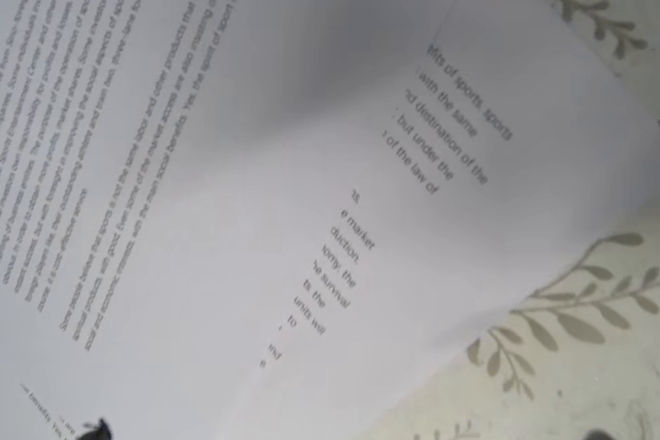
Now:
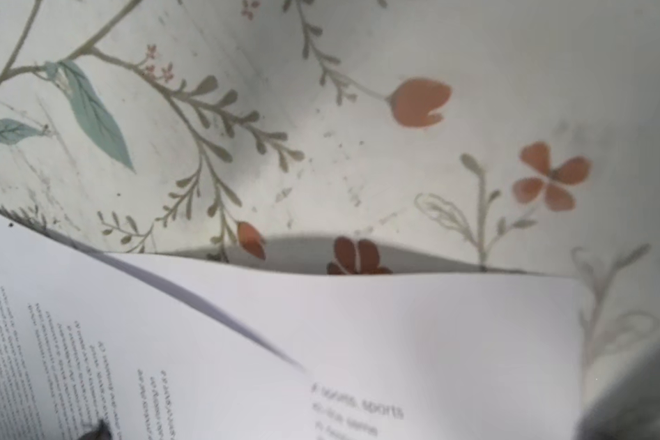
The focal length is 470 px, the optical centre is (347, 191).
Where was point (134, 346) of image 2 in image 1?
[324, 243]
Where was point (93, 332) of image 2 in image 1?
[260, 227]
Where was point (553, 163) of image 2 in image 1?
out of view
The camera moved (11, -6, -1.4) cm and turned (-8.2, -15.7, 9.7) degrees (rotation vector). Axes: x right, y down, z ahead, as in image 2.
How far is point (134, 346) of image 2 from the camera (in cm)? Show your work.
Same point in image 1: (324, 243)
Lens distortion: small, but non-square pixels can throw off triangulation
Depth ≈ 16.5 cm
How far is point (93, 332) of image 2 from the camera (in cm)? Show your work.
Same point in image 1: (260, 227)
Lens distortion: small, but non-square pixels can throw off triangulation
Depth ≈ 17.5 cm
